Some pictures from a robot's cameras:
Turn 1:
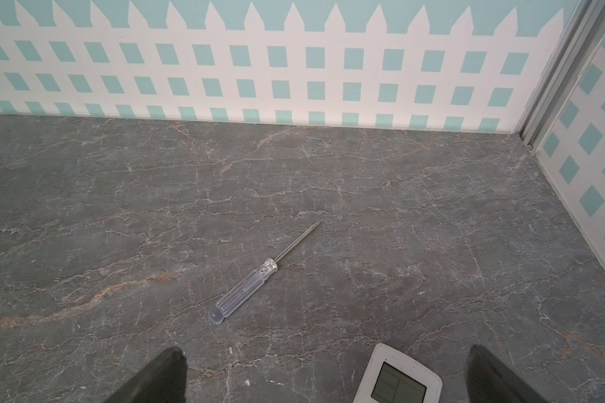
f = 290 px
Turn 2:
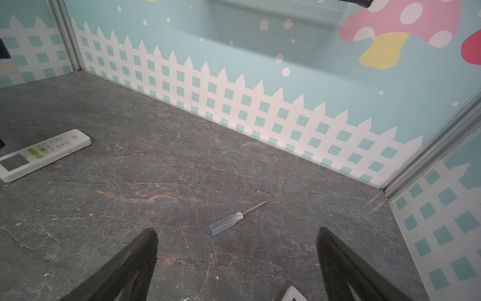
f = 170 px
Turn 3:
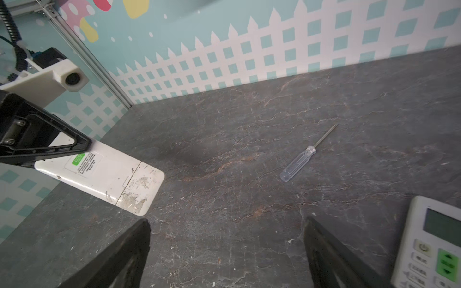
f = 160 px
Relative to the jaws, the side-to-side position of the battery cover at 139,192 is 10.6 centimetres to the left.
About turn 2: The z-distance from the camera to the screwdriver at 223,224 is 30.5 centimetres.
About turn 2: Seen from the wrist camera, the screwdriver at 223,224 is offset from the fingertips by 2.0 centimetres to the left.
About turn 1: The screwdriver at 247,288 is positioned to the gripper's left.
